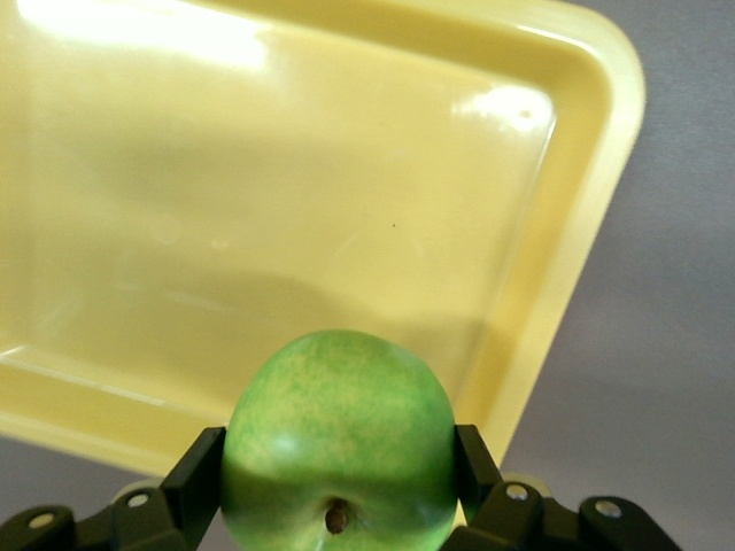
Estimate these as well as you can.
[request] distance camera the tray near <345, 184>
[reply] 21.1cm
[request] Along the viewing direction, how far away is the green apple near <339, 441>?
[reply] 12.7cm
[request] Of point <417, 496> and point <510, 435>, which is a longer way from the camera?
[reply] point <510, 435>
[request] How far is point <226, 164> from where the picture was taken?
[reply] 21.4cm
[request] Tell me the distance from the viewpoint to point <384, 238>.
[reply] 21.7cm
[request] Depth reading at point <125, 165>?
[reply] 22.0cm
